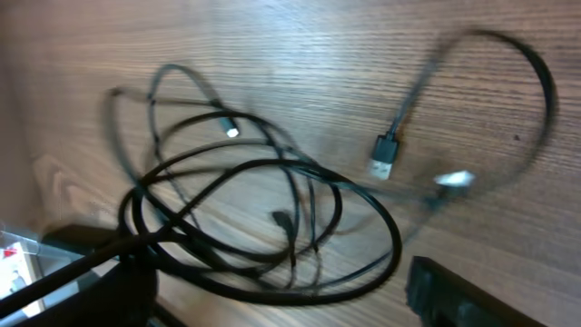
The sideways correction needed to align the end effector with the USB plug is 6.3cm right.
